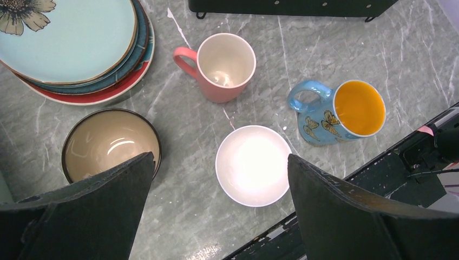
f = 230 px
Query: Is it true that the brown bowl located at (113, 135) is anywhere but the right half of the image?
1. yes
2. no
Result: 1.
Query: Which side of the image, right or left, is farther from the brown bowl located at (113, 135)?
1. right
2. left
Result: 1.
